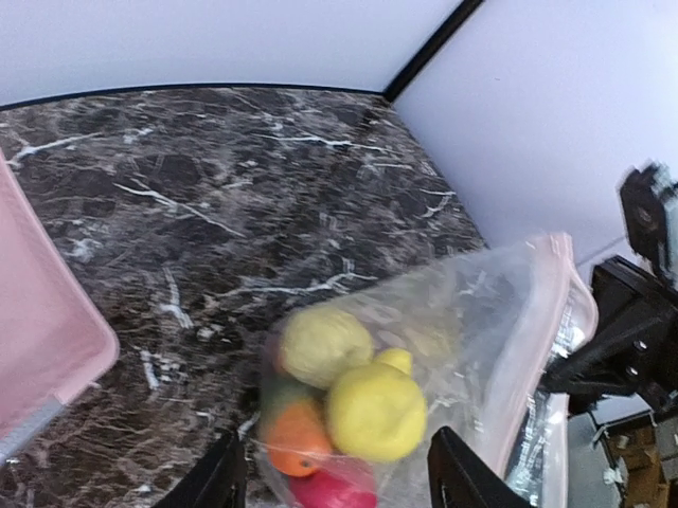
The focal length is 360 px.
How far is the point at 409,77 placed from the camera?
0.821 meters

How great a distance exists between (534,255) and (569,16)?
744 millimetres

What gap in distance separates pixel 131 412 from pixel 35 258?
17.6cm

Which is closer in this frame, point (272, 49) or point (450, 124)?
point (272, 49)

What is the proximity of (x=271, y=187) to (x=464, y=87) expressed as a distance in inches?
21.76

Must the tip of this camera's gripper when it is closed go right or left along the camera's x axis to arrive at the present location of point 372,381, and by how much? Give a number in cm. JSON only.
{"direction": "right", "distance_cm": 2.7}

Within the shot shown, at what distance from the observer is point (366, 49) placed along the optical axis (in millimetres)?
685

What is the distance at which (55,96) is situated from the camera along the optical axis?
38.0 cm

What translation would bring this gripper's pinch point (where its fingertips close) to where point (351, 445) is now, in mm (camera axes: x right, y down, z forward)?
(12, 75, 132)

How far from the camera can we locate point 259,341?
37.8 centimetres

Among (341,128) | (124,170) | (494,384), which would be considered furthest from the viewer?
(341,128)

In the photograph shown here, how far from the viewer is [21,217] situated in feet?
0.808

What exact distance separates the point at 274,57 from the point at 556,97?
567mm

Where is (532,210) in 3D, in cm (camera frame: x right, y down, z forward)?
(43.9, -9.9, 70.3)

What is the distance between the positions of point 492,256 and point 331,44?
0.627 m

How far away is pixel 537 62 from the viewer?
605 mm

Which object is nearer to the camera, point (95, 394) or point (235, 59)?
point (95, 394)

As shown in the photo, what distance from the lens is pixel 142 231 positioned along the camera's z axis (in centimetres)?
36.6

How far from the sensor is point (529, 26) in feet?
1.936

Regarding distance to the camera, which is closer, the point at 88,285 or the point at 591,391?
the point at 591,391

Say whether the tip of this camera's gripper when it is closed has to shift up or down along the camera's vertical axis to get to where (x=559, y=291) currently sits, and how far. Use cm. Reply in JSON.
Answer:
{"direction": "up", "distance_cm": 4.0}

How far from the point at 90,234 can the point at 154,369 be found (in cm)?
16.0

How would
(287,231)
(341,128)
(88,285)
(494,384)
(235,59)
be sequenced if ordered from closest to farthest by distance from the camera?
(494,384) < (88,285) < (287,231) < (235,59) < (341,128)

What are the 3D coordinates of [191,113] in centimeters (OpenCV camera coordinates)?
(-20.4, -20.9, 48.2)

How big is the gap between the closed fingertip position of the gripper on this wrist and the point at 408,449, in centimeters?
16.5

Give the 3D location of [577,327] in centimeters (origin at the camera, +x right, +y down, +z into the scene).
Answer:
(13.4, 3.9, 16.3)

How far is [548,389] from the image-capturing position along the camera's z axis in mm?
170
